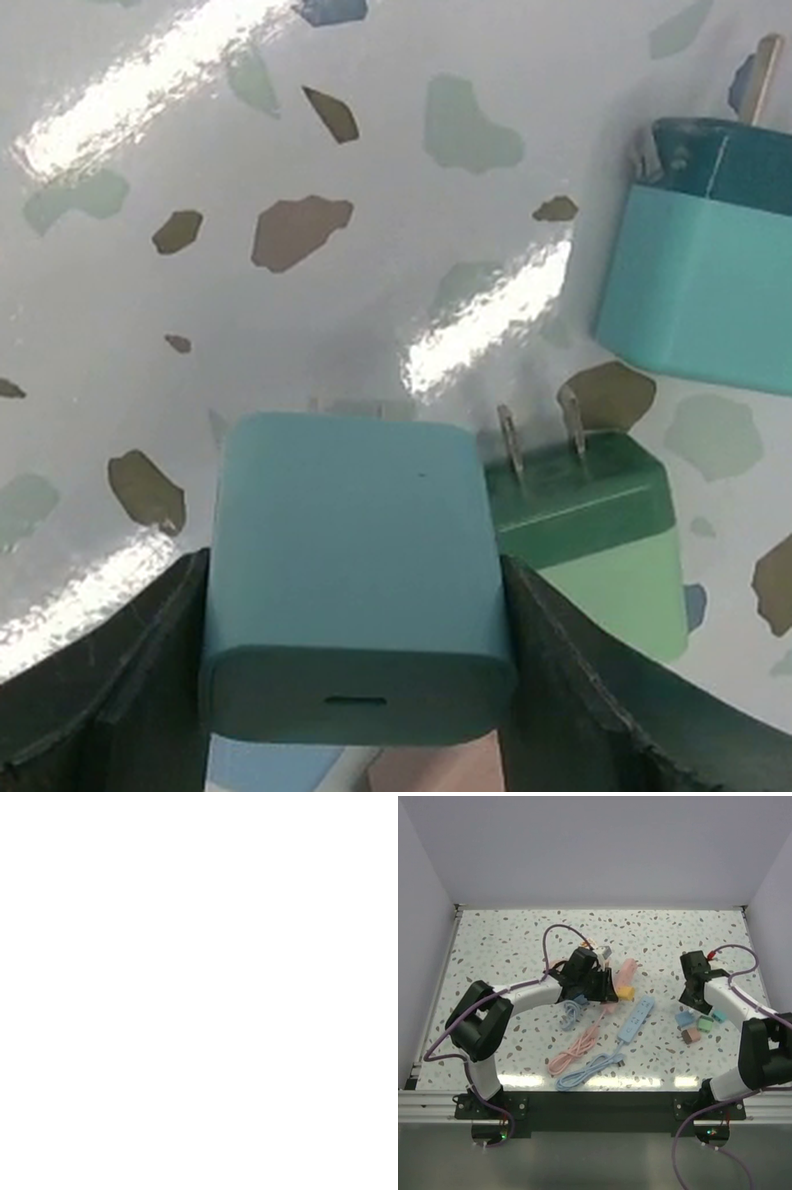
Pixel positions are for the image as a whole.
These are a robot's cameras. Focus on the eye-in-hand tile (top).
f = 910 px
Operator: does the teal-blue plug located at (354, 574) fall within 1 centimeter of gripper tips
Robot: no
